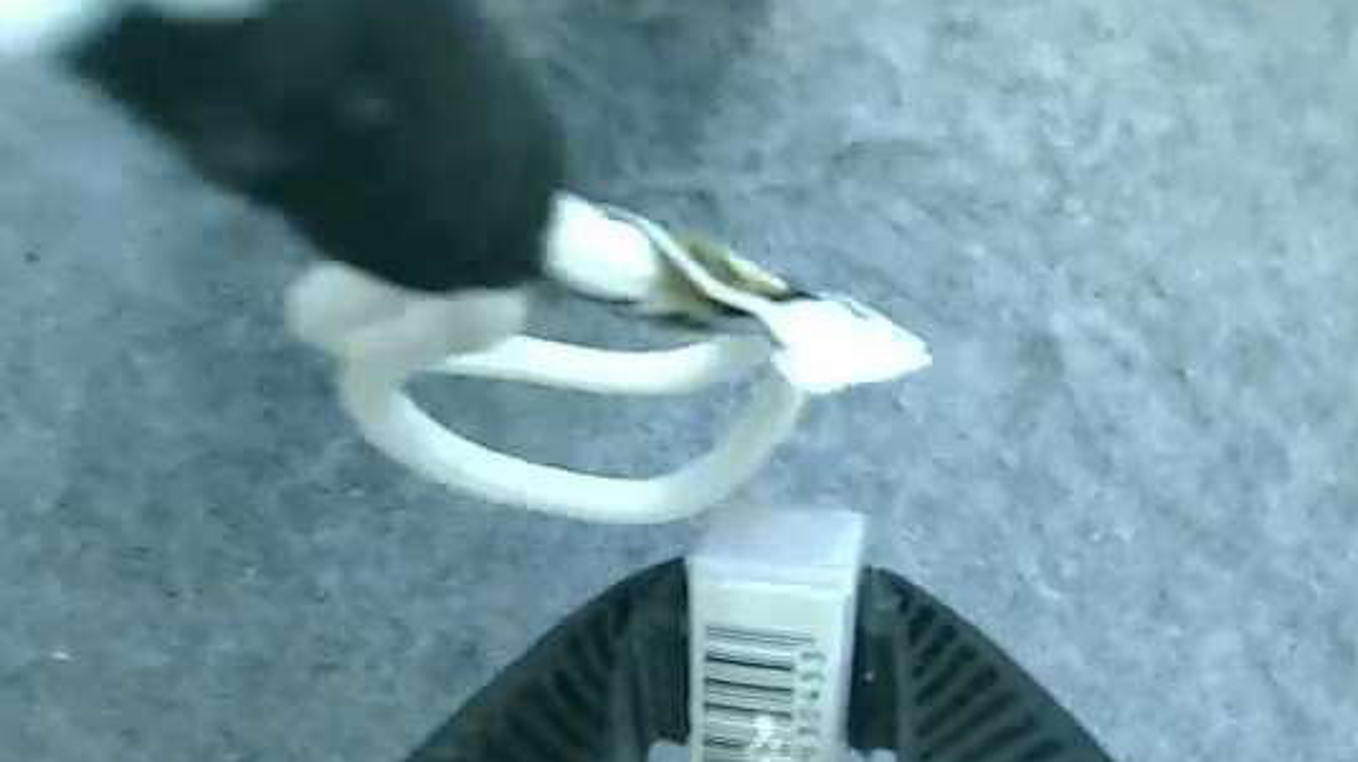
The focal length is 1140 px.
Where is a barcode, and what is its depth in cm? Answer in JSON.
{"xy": [746, 755], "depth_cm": 12.0}
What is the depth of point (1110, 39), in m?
0.21
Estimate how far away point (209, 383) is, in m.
0.20
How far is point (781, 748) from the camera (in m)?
0.12
